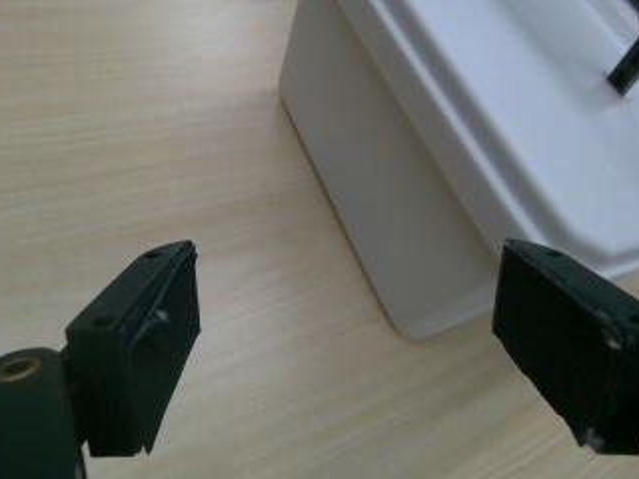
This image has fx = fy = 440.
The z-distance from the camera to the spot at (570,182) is 0.155 m.
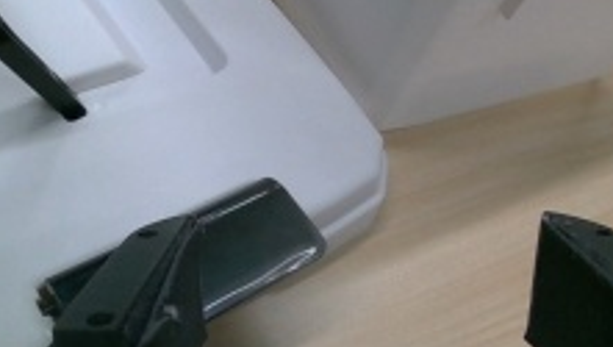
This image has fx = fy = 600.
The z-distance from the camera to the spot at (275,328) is 0.187 m.
